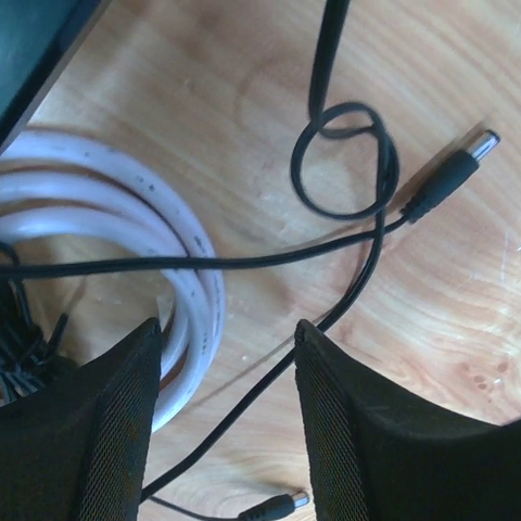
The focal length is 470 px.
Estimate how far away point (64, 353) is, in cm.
14.9
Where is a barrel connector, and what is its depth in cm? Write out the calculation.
Position in the image: (455, 168)
Edge pixels: (405, 220), (493, 131)
Size in the image = √((493 - 405)² + (220 - 131)²) = 125 px
Physical size ≈ 3.8 cm
Distance = focal length · physical size / size in the image = 470 · 3.8 / 125 = 14.3 cm
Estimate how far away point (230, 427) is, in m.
0.179
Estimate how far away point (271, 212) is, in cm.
14.1
